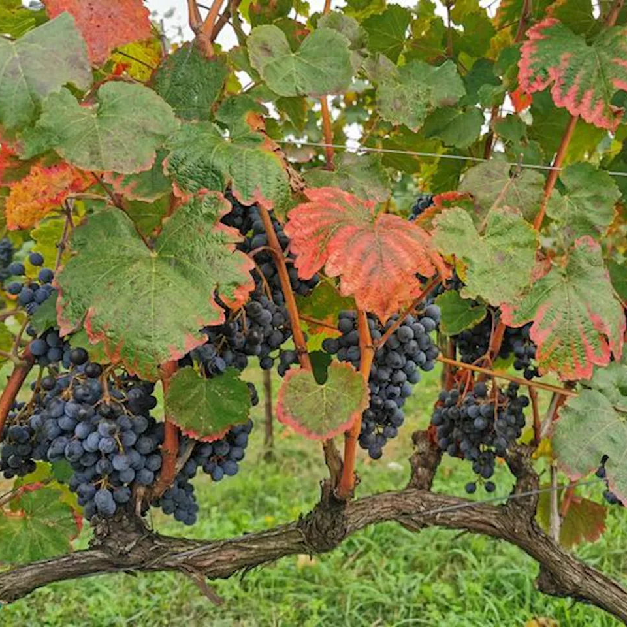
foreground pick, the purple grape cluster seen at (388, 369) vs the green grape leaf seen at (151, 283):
the green grape leaf
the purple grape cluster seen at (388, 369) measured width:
10 cm
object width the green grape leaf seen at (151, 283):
14 cm
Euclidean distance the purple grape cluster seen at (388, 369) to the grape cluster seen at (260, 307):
15 cm
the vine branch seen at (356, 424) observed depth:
109 cm
